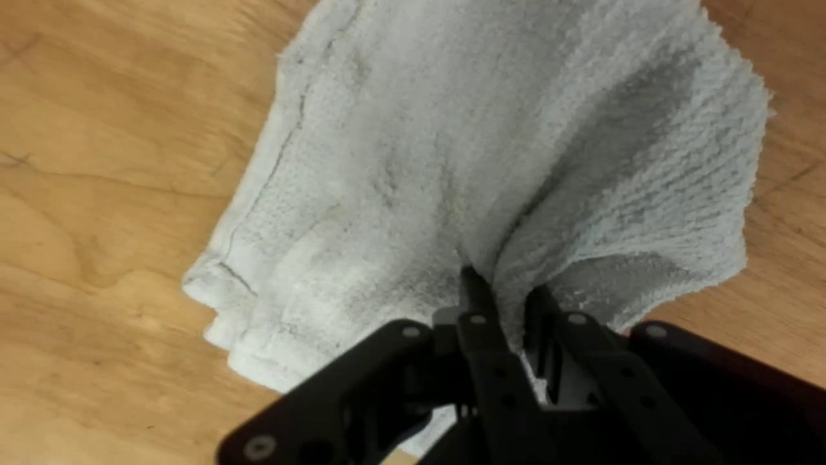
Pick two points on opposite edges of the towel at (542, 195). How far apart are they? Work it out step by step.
True size ≈ 17.2 cm
Opposite edges: (235, 195), (750, 195)
Size in pixels = 750 - 235 = 515 px
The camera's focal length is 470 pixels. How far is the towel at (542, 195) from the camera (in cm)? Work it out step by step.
Distance from the camera = focal length * true size / size in pixels = 470 * 17.2 / 515 = 15.7 cm
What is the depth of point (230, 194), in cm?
18.5
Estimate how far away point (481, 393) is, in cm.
9.1
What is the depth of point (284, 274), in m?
0.18
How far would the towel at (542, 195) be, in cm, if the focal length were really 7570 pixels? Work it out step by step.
Distance from the camera = focal length * true size / size in pixels = 7570 * 17.2 / 515 = 252.8 cm
